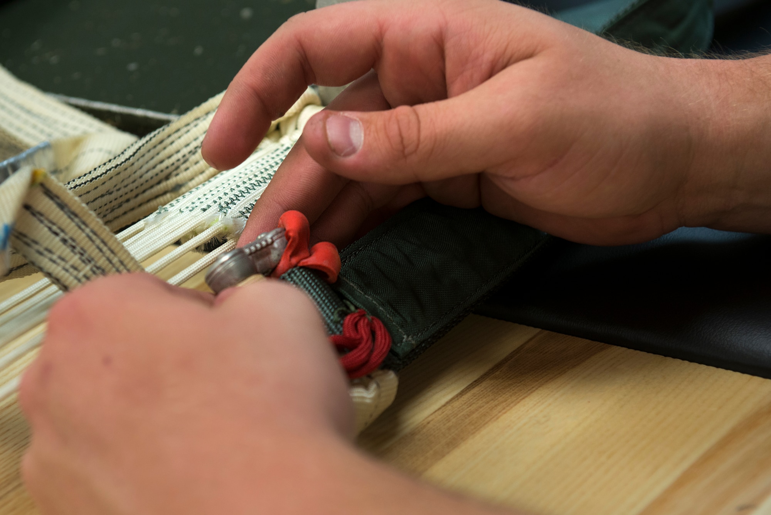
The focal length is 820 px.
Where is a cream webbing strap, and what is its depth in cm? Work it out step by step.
Position in the image: (66, 237)
Edges: (17, 172), (123, 272)
Size in pixels = sqrt((123 - 17)^2 + (272 - 172)^2) = 146 px
Physical size: about 4.5 cm
Depth = focal length * physical size / size in pixels = 820 * 4.5 / 146 = 25.3 cm
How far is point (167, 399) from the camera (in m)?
0.21
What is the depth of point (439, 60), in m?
0.30
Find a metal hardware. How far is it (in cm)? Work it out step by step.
Position in the image: (247, 260)
Edges: (206, 284), (286, 238)
Size in pixels = sqrt((286 - 206)^2 + (284 - 238)^2) = 92 px
Physical size: about 3.0 cm
Depth = focal length * physical size / size in pixels = 820 * 3.0 / 92 = 26.7 cm
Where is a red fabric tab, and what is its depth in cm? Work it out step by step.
Position in the image: (301, 250)
Edges: (278, 219), (335, 280)
Size in pixels = sqrt((335 - 278)^2 + (280 - 219)^2) = 83 px
Physical size: about 2.9 cm
Depth = focal length * physical size / size in pixels = 820 * 2.9 / 83 = 28.7 cm
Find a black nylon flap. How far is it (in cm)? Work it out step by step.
Position in the image: (430, 270)
Edges: (354, 304), (532, 228)
Size in pixels = sqrt((532 - 354)^2 + (304 - 228)^2) = 194 px
Physical size: about 7.1 cm
Depth = focal length * physical size / size in pixels = 820 * 7.1 / 194 = 30.0 cm
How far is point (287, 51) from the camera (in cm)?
32.0
